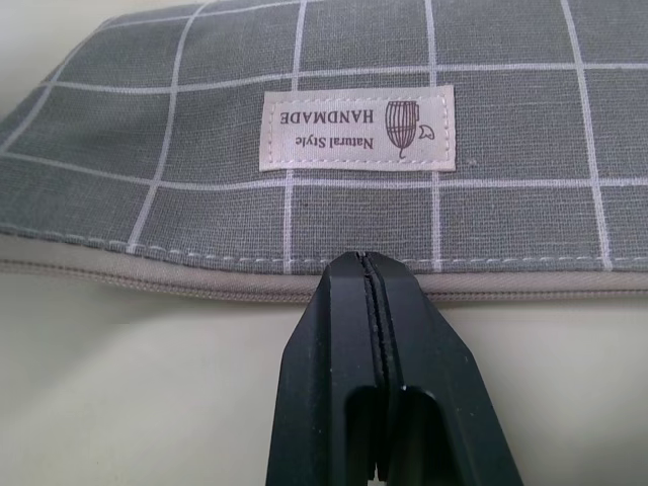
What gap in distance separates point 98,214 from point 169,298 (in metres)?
0.028

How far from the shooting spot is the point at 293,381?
0.060 metres

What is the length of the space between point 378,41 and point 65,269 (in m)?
0.103

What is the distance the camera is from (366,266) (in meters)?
0.088

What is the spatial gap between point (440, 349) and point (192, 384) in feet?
0.206

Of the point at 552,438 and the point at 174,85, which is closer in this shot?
the point at 552,438

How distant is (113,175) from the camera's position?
0.109 m

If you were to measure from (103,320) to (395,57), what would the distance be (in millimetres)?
108

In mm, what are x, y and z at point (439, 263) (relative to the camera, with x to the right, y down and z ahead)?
(28, 5, 94)

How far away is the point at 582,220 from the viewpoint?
9.2 cm

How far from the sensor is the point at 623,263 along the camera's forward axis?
0.088m

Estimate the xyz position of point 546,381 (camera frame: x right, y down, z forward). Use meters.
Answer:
(0.050, 0.030, 0.087)

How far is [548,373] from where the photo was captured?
0.289 ft

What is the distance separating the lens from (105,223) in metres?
0.101

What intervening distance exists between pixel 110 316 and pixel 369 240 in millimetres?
73

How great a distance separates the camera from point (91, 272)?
0.098 meters

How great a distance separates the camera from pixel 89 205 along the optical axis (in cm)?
10.4

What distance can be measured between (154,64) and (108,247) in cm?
6.3

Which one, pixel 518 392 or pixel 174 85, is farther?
pixel 174 85

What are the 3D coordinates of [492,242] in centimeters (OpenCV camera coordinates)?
(4.0, 0.0, 9.3)
